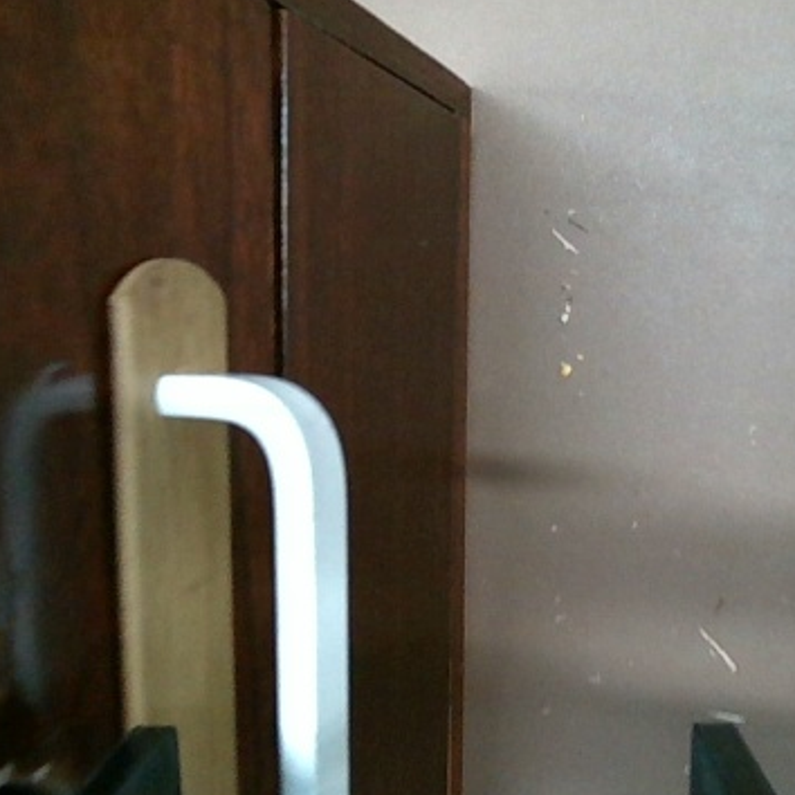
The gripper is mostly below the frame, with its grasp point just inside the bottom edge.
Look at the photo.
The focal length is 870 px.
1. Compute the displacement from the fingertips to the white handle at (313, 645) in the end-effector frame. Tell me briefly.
Move 0.8in to the left, 1.1in up and 0.6in back.
